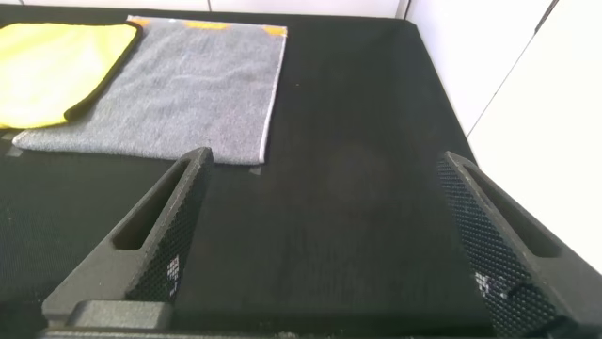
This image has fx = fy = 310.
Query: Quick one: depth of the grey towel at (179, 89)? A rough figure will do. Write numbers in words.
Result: forty-seven centimetres
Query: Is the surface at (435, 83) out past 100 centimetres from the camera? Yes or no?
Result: no
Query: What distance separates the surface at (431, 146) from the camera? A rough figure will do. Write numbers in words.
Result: forty-two centimetres
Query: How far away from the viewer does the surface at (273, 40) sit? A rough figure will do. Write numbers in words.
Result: fifty-nine centimetres
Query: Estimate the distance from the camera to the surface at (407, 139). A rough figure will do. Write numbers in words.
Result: forty-three centimetres
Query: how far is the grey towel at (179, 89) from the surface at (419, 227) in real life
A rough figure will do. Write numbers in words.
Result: thirty-nine centimetres
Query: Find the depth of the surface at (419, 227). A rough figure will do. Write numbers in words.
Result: thirty-four centimetres
